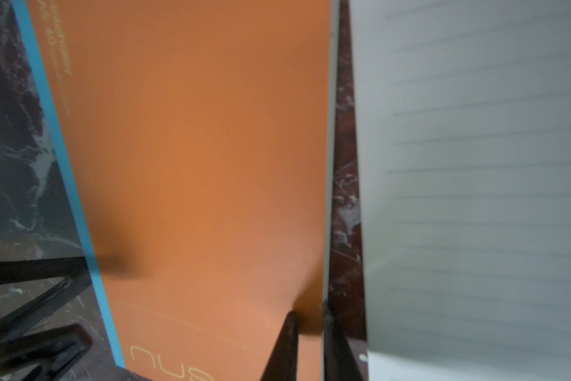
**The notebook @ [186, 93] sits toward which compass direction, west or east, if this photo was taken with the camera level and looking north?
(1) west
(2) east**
(1) west

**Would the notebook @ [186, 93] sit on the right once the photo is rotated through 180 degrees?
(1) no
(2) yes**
(2) yes

